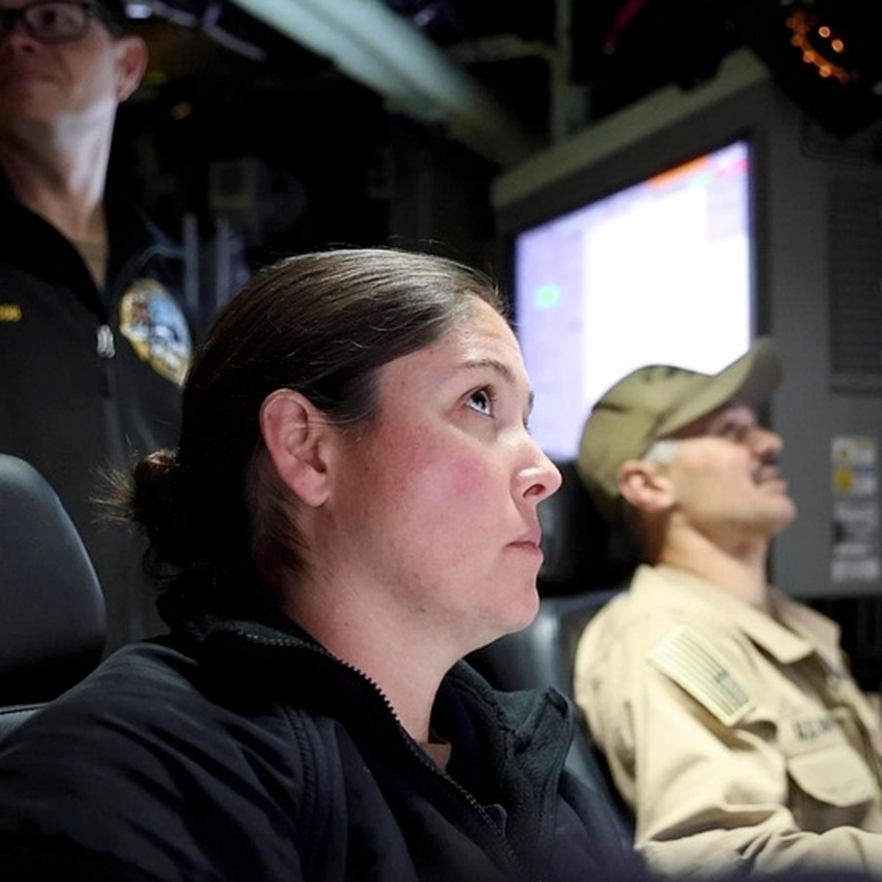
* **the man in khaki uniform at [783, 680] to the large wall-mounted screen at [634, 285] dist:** 47 centimetres
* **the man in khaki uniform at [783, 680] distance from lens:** 188 centimetres
